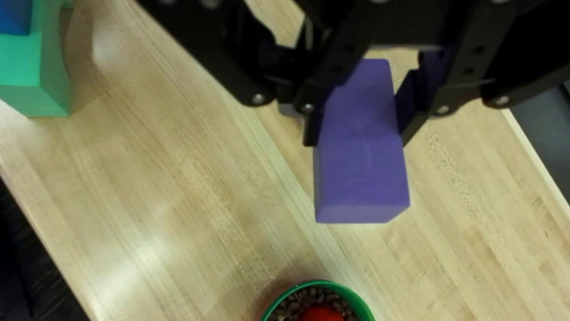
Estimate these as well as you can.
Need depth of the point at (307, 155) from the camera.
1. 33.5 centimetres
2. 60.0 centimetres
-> 1.
